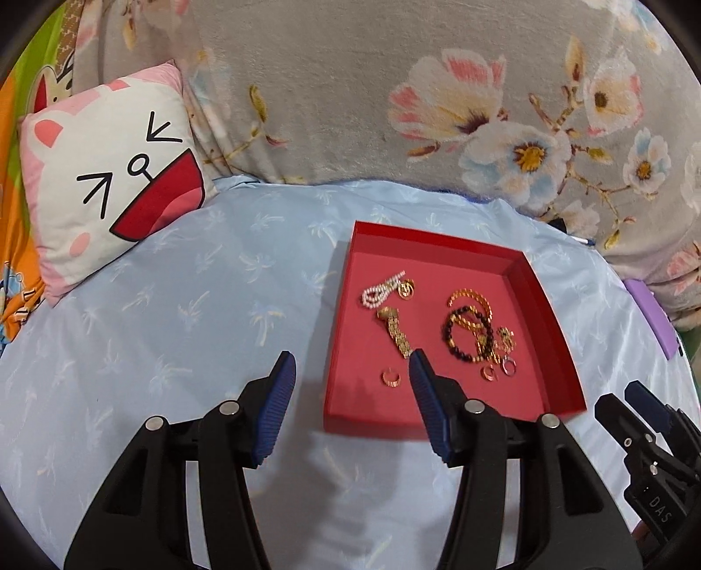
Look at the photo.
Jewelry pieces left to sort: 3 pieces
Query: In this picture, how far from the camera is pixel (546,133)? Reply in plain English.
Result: The estimated depth of pixel (546,133) from the camera is 0.310 m.
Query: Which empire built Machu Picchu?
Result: The Inca Empire built Machu Picchu.
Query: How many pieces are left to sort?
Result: There are 3 pieces left to sort.
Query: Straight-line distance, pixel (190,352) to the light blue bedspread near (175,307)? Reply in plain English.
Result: Measured in 3D, the distance from pixel (190,352) to the light blue bedspread near (175,307) is 0.069 m.
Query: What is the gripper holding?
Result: Nothing, it is empty
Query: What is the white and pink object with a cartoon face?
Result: Pillow
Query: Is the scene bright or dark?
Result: Bright
